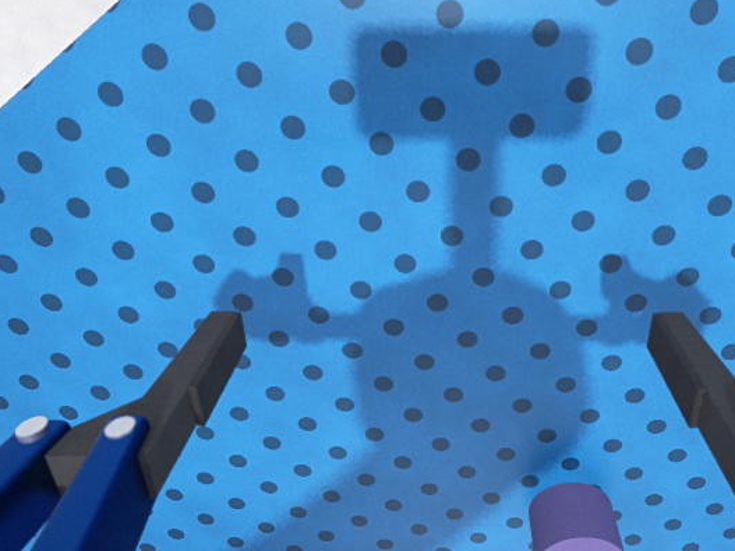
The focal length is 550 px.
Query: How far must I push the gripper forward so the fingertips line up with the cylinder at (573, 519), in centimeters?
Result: 3.9 centimeters along the approach axis.
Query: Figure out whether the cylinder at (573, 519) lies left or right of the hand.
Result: Hmm, right.
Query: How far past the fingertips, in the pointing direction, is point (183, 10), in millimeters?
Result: Around 53 millimeters forward.
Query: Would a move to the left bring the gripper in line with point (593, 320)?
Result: No.
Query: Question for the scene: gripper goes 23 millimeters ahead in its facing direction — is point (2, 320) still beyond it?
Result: Yes.
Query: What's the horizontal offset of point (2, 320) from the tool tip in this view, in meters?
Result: Something like 0.161 meters to the left.
